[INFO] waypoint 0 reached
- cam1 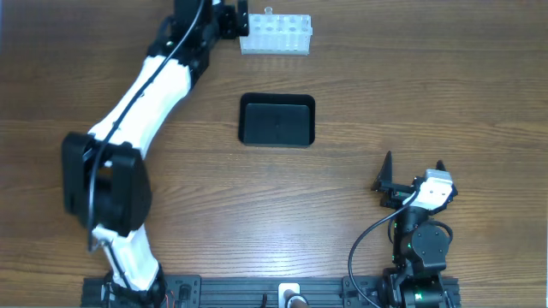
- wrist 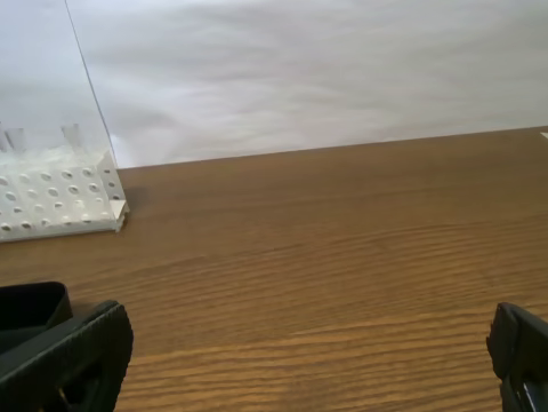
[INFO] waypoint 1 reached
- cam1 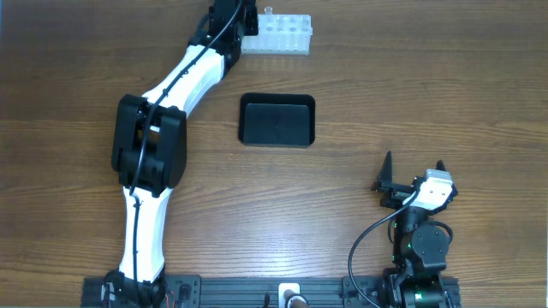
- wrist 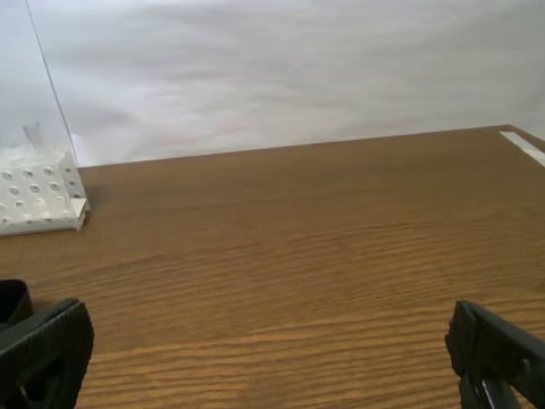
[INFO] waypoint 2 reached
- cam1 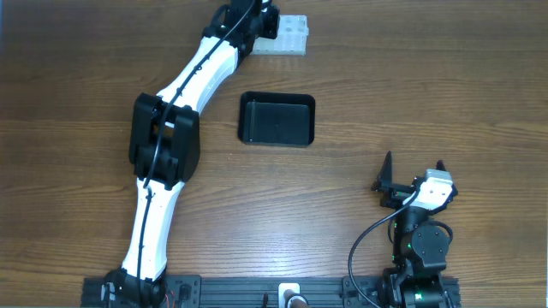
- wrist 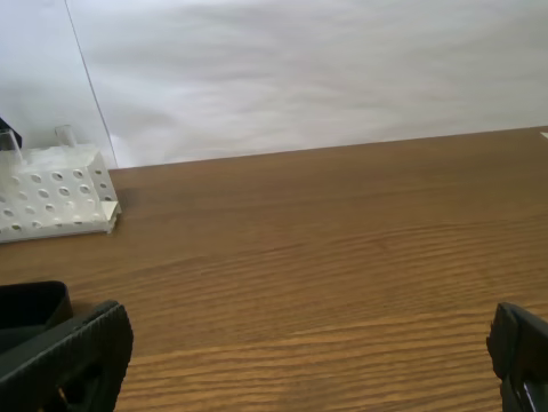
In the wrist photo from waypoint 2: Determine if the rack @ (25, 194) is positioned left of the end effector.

yes

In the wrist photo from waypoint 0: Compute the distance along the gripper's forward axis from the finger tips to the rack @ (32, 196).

29.4cm.

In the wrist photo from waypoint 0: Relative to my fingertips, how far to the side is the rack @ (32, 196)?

Roughly 31.6cm to the left for the rack @ (32, 196).

